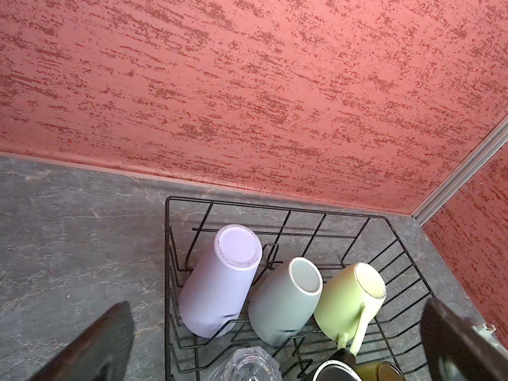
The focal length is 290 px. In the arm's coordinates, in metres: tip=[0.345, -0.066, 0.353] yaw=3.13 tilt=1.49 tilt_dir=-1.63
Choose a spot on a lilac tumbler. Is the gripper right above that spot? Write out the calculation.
Lilac tumbler: at (217, 286)
Where the gripper would land: below the image
Error right in the image: about 0.027 m
Error up in the image: about 0.151 m
Image right, in the arm's axes = (cos(yaw), sin(yaw)) = (cos(3.13), sin(3.13)) = (-1.000, 0.012)
Image up, in the arm's axes = (-sin(yaw), cos(yaw)) = (-0.012, -1.000)
Move = error right * image right + error up * image up = 0.027 * (-1.000, 0.012) + 0.151 * (-0.012, -1.000) = (-0.029, -0.151) m
Goal = tip + move = (0.345, -0.066) + (-0.029, -0.151) = (0.316, -0.217) m
Distance to move = sqrt((-0.029)^2 + (-0.151)^2) = 0.154 m
Lined up (within 0.02 m)? 0.154 >= 0.02, so no
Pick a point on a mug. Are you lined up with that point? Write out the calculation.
Mug: at (353, 297)
Where the gripper would land: below the image
Error right in the image: about 0.231 m
Error up in the image: about 0.198 m
Image right, in the arm's axes = (cos(yaw), sin(yaw)) = (cos(3.13), sin(3.13)) = (-1.000, 0.012)
Image up, in the arm's axes = (-sin(yaw), cos(yaw)) = (-0.012, -1.000)
Move = error right * image right + error up * image up = 0.231 * (-1.000, 0.012) + 0.198 * (-0.012, -1.000) = (-0.233, -0.195) m
Goal = tip + move = (0.345, -0.066) + (-0.233, -0.195) = (0.112, -0.261) m
Distance to move = sqrt((-0.233)^2 + (-0.195)^2) = 0.304 m
Lined up (within 0.02 m)? 0.304 >= 0.02, so no
